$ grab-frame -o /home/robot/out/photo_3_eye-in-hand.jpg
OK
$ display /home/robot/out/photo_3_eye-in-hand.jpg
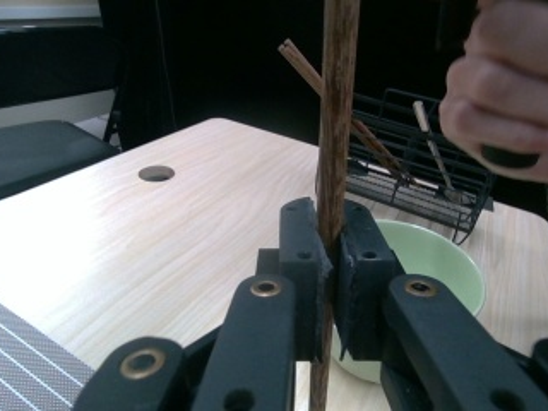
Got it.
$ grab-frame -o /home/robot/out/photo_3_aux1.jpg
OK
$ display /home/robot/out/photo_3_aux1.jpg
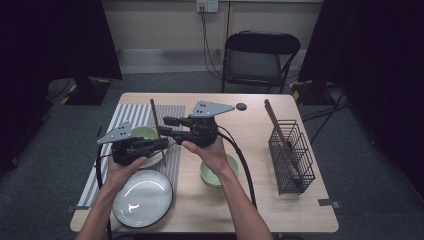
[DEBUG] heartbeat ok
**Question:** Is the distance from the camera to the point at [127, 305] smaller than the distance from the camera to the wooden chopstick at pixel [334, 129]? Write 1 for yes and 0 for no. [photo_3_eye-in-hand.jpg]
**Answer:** 0

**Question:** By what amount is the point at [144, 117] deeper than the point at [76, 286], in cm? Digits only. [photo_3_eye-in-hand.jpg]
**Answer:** 124.9

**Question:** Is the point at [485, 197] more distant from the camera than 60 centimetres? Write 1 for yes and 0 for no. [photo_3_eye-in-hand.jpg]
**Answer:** 0

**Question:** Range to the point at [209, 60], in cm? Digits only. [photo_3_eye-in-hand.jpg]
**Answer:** 143.0

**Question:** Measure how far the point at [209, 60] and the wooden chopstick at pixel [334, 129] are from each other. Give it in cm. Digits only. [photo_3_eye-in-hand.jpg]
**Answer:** 147.7

